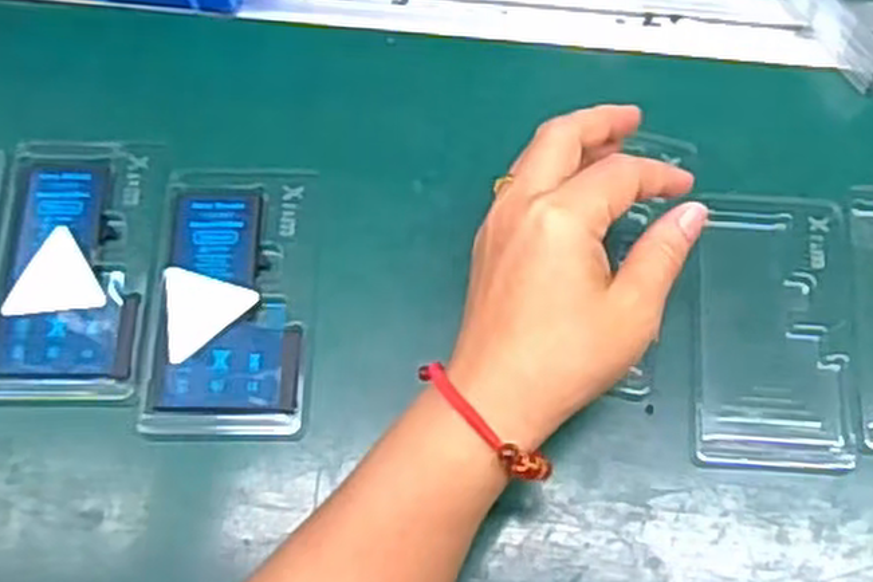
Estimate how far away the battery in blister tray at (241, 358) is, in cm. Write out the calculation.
Edges: (236, 170), (221, 437)
Real size ≈ 12.2 cm
Size in pixels = √((236 - 221)² + (437 - 170)²) = 267 px
Focal length ≈ 1020 px
Depth = focal length · real size / size in pixels = 1020 · 12.2 / 267 = 46.6 cm
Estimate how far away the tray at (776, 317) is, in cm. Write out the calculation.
Edges: (776, 197), (774, 468)
Real size ≈ 12.6 cm
Size in pixels = √((776 - 774)² + (468 - 197)²) = 271 px
Depth = focal length · real size / size in pixels = 1020 · 12.6 / 271 = 47.4 cm
